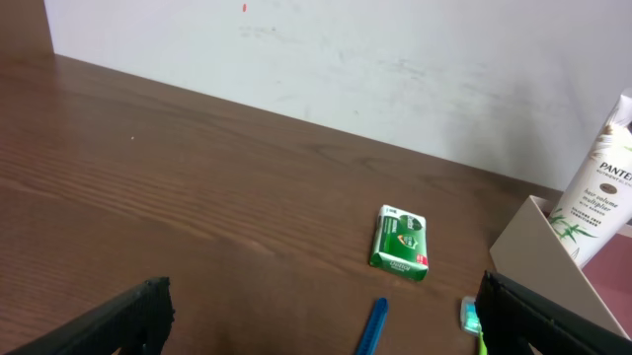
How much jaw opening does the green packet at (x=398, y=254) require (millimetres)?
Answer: 56 mm
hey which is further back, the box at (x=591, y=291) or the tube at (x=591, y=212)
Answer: the tube
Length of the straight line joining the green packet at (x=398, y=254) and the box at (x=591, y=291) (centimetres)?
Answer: 15.4 cm
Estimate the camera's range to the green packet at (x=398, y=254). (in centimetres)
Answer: 32.8 cm
